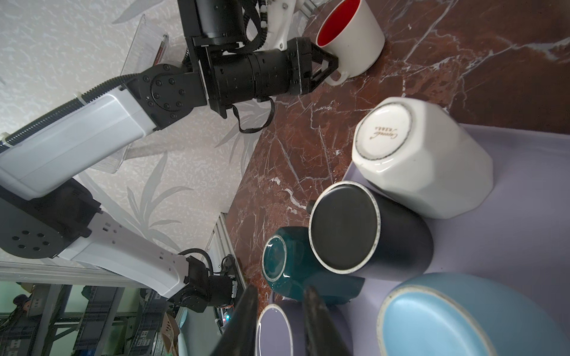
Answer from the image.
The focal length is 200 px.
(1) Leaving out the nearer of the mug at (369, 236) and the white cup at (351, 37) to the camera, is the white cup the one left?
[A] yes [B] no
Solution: A
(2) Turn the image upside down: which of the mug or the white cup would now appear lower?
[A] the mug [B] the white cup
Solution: B
